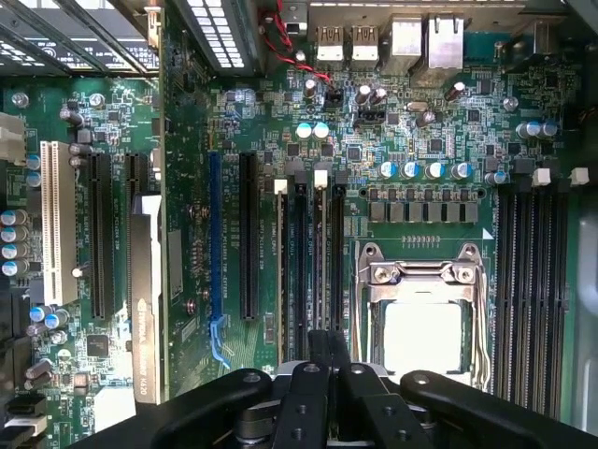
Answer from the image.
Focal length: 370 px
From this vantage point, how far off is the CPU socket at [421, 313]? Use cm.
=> about 20.1 centimetres
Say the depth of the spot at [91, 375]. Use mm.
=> about 207 millimetres
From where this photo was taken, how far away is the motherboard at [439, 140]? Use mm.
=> about 203 millimetres
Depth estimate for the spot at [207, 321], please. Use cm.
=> about 19.0 centimetres
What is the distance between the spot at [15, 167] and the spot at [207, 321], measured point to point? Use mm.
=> about 136 millimetres
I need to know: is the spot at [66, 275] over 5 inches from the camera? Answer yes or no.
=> yes
